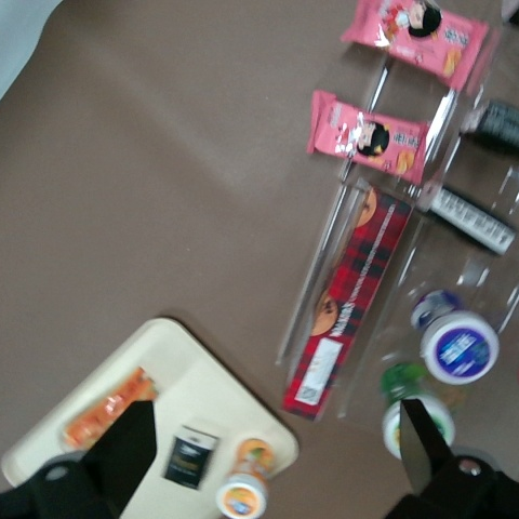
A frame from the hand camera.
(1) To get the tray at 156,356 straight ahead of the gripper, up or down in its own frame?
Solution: down
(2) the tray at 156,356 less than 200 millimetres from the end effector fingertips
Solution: no
